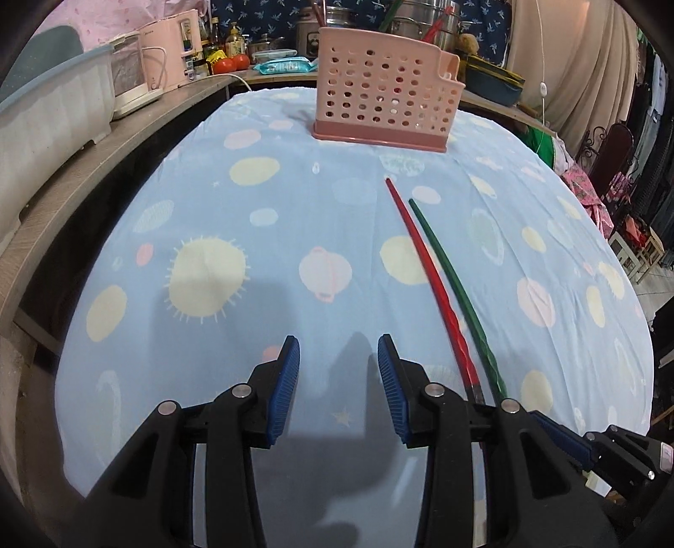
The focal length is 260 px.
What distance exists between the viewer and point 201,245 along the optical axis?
17.7 cm

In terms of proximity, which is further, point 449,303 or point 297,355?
point 449,303

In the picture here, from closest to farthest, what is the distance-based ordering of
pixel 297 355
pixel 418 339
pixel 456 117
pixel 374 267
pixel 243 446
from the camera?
1. pixel 243 446
2. pixel 297 355
3. pixel 418 339
4. pixel 374 267
5. pixel 456 117

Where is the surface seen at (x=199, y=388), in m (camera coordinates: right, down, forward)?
(-0.076, 0.063, 0.117)

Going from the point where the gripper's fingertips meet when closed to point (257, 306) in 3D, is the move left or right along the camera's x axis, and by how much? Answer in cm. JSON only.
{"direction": "left", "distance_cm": 4.8}

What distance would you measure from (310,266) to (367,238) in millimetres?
50

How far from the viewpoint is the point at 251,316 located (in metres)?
0.147

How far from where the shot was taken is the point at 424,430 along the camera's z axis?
0.209 feet

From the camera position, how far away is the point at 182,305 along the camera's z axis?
0.147m

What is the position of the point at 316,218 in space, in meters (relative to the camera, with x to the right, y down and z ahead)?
(-0.017, -0.043, 0.202)

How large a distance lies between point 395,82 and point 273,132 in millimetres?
168

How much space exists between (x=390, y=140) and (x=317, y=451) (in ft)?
1.076

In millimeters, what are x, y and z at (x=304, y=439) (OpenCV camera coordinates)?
(-16, 82, 108)

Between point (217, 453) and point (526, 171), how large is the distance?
490 mm

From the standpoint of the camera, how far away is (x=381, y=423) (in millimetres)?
115

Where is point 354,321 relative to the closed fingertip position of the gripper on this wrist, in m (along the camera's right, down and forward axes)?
(0.010, -0.007, 0.020)

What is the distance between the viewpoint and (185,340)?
13.3 cm

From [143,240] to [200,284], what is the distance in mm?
87

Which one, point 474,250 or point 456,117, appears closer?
point 474,250

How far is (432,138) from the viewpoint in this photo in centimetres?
29.6

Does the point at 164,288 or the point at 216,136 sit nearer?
the point at 164,288

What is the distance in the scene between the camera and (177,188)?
22.3 centimetres

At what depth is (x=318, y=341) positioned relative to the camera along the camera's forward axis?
14.1 cm

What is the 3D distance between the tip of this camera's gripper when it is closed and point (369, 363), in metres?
0.023

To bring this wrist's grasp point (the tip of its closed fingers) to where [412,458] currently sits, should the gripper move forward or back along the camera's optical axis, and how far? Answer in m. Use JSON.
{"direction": "back", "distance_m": 0.028}

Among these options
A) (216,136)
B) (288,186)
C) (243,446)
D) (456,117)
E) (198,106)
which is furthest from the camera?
(456,117)

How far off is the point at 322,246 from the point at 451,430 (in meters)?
0.148
